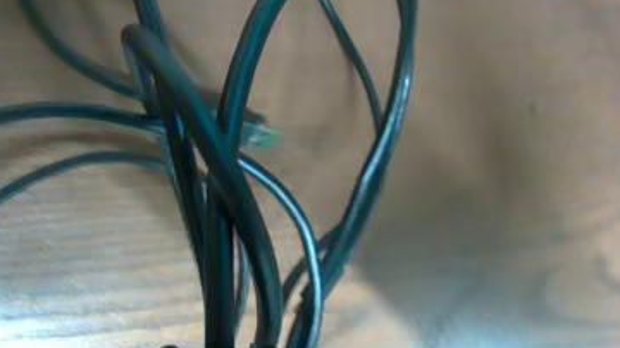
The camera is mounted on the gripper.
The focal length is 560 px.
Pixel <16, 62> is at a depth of 7.9in.
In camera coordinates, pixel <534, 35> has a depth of 15.2in.
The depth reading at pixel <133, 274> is 9.1in.
